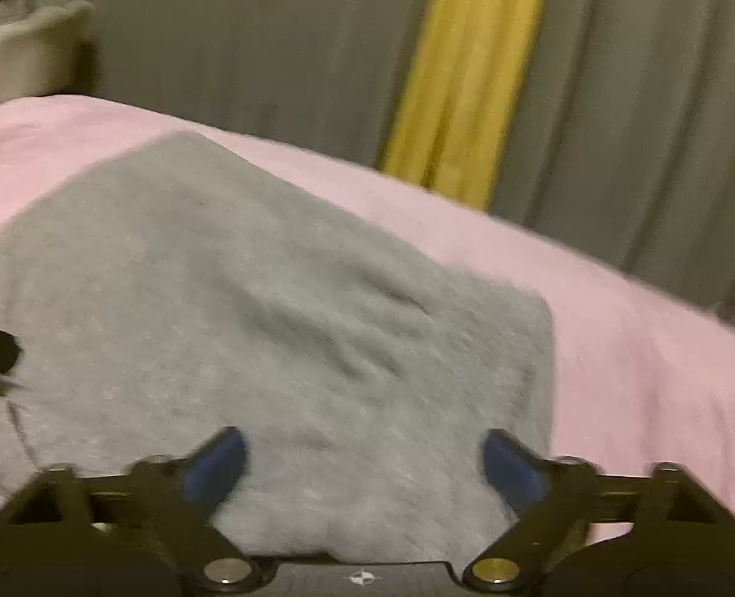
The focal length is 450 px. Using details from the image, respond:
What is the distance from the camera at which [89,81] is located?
55.38 inches

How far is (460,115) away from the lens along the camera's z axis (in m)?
1.05

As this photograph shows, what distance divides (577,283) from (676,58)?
0.87 m

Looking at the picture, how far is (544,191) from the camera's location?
3.543ft

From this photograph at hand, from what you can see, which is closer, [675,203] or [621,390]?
[621,390]

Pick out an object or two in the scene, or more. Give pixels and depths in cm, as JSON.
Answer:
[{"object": "pink blanket", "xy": [660, 392], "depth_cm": 28.8}]

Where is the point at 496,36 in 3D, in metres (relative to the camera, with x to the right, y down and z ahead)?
(0.307, -0.628, 0.923)

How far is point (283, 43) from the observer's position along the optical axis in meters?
1.11

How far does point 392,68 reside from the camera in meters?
1.05

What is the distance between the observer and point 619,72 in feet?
2.84

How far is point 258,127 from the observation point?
125.5 cm

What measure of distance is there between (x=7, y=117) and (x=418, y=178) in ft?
3.17

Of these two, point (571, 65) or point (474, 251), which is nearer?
point (474, 251)

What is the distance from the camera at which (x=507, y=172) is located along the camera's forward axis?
3.598ft

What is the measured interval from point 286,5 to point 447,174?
65.5 cm

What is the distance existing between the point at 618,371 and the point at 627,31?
37.86 inches

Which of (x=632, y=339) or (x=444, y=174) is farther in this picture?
(x=444, y=174)

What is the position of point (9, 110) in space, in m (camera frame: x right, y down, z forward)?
(-0.603, -0.333, 0.542)
